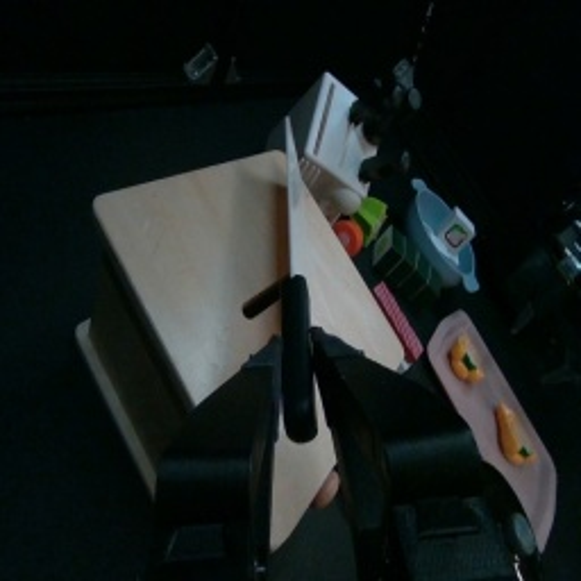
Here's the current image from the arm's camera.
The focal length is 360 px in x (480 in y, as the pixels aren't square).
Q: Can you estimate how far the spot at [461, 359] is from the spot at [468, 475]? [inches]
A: around 17.5 inches
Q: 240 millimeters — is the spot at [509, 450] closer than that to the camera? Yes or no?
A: no
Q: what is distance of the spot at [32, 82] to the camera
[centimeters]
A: around 31.0 centimeters
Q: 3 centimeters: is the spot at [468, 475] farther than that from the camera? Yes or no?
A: yes
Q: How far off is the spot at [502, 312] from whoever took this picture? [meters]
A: around 0.629 meters
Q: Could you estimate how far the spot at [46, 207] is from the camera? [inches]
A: around 11.1 inches
